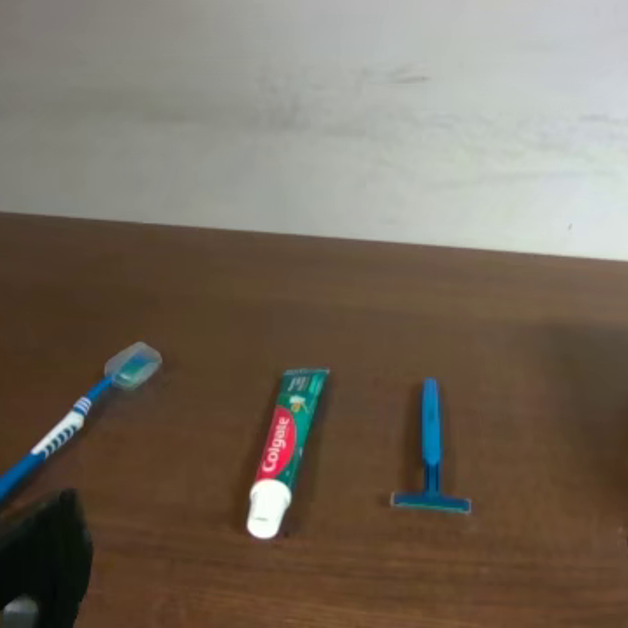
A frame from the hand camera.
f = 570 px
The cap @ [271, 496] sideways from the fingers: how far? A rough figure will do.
5cm left to line up with the cap @ [271, 496].
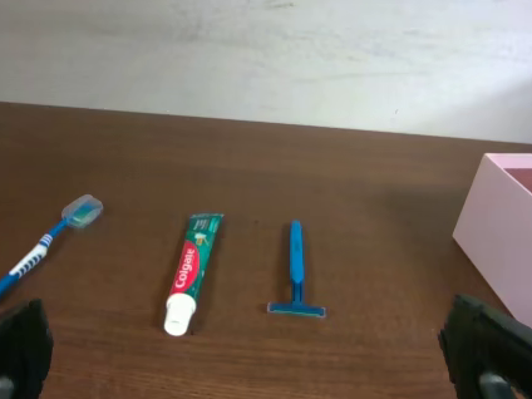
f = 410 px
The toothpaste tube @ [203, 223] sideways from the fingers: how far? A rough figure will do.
4cm left to line up with the toothpaste tube @ [203, 223].
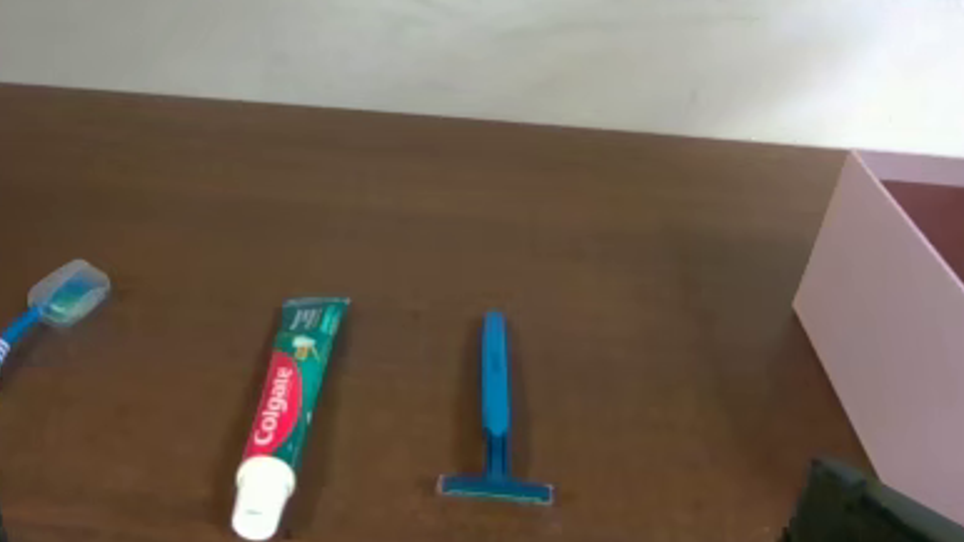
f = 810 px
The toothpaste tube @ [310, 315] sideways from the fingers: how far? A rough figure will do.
4cm left to line up with the toothpaste tube @ [310, 315].
